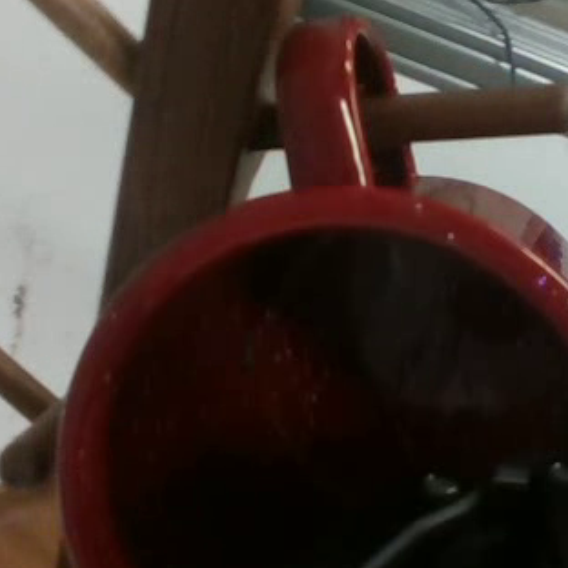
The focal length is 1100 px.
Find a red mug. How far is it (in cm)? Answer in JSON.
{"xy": [323, 408], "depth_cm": 20.9}
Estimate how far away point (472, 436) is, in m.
0.21
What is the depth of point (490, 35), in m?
0.87
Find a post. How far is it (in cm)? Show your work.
Position in the image: (204, 79)
Opposite edges: (138, 69), (259, 96)
Span in the image = √((259 - 138)² + (96 - 69)²) = 124 px
True span ≈ 2.2 cm
Depth = focal length × true span / span in the image = 1100 × 2.2 / 124 = 19.5 cm
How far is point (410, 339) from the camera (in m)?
0.21
